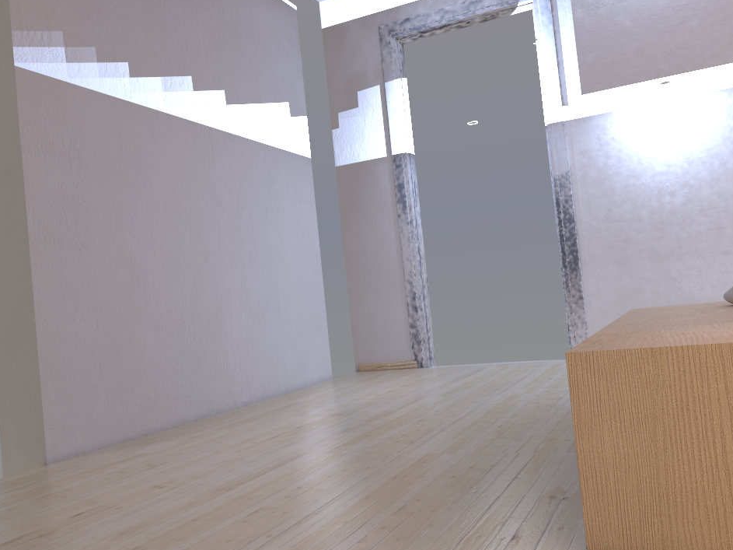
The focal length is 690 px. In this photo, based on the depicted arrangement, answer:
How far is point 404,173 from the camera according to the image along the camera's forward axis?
420 centimetres

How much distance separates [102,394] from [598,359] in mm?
1942

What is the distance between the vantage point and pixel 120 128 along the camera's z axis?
8.80 feet

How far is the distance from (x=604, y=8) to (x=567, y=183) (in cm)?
90

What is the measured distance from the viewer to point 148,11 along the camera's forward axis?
291 centimetres

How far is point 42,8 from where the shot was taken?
2403 mm

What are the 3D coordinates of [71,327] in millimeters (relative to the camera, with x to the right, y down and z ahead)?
(-1017, 179, 2360)

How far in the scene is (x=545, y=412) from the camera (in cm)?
227

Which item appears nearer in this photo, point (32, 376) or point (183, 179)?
point (32, 376)

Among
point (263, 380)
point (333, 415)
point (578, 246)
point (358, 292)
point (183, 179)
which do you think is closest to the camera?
point (333, 415)

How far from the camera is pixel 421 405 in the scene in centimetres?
268

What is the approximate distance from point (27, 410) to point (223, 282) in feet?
3.64

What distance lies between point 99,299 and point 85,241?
8.5 inches

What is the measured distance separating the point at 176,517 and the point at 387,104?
3.24 metres

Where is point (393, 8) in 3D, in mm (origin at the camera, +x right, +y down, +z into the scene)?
(166, -1626, 4235)

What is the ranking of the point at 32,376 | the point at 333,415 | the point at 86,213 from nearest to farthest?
the point at 32,376 → the point at 86,213 → the point at 333,415

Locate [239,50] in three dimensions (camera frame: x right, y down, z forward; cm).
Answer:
(-65, -114, 351)

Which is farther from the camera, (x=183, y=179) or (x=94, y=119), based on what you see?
(x=183, y=179)

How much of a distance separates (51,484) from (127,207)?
1136mm

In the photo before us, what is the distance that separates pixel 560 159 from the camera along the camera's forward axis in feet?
12.5

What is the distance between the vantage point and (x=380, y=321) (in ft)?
14.0

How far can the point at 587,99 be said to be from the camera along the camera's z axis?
3.67 metres
